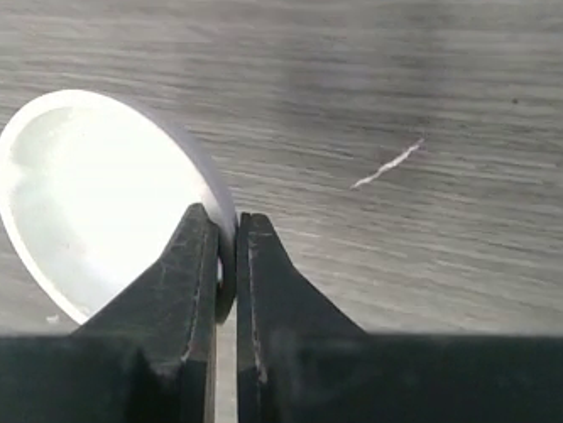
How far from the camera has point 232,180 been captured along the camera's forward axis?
0.740ft

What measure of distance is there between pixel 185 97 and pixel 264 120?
0.032 meters

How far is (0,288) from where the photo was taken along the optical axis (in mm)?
287

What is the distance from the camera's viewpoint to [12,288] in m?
0.284

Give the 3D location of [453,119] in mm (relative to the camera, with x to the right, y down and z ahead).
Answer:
(49, -26, 189)

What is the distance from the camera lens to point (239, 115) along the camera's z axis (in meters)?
0.219

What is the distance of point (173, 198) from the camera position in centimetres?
15.1

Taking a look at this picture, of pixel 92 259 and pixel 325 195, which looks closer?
pixel 92 259

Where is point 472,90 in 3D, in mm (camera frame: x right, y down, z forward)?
(53, -34, 185)

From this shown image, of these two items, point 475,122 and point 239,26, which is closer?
point 475,122

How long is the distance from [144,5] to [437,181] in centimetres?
11.8

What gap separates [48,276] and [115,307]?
3.11 inches

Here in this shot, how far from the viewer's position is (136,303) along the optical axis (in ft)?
0.300

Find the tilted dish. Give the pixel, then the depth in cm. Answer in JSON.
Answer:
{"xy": [95, 192], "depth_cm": 15.8}

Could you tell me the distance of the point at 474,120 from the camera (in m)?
0.187

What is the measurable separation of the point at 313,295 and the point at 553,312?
11.6 centimetres

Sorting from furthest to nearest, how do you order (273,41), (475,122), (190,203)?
1. (273,41)
2. (475,122)
3. (190,203)

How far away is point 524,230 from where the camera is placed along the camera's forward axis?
0.187m
